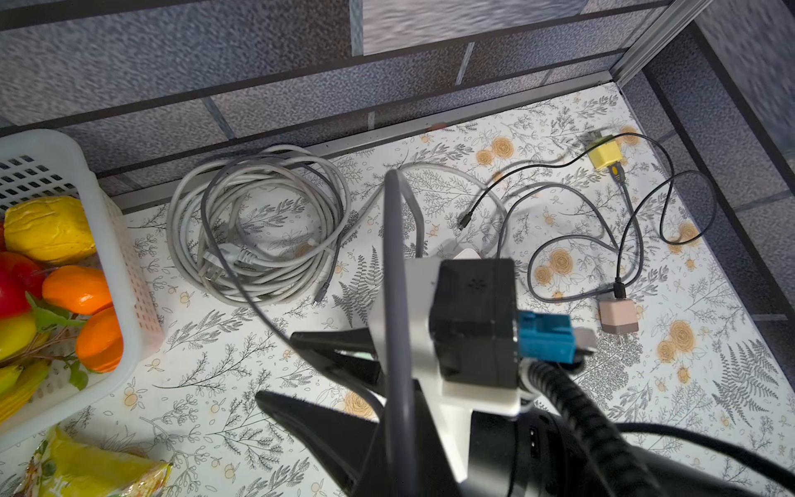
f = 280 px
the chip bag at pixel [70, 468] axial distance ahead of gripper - 9.1 centimetres
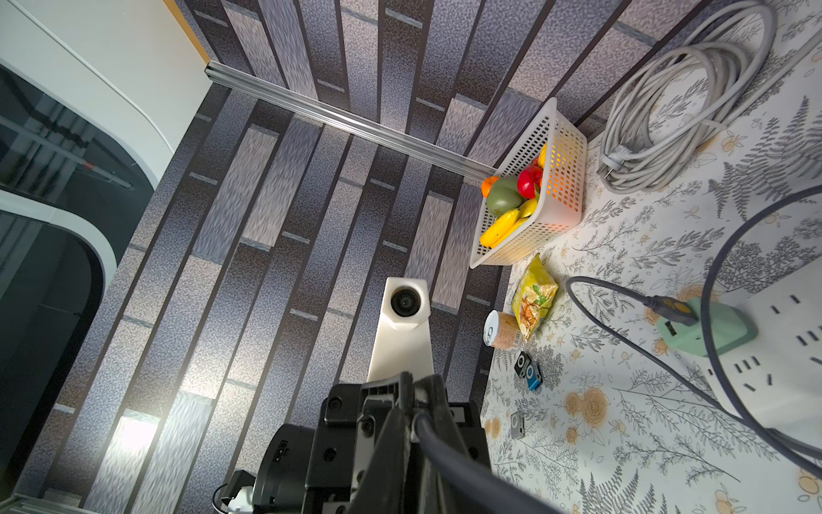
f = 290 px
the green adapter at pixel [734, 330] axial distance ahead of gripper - 11.8 centimetres
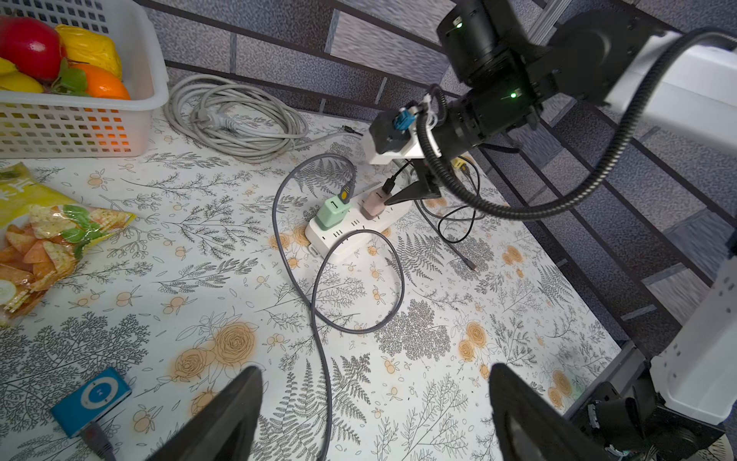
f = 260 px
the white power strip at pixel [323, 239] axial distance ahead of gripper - 27.8 centimetres
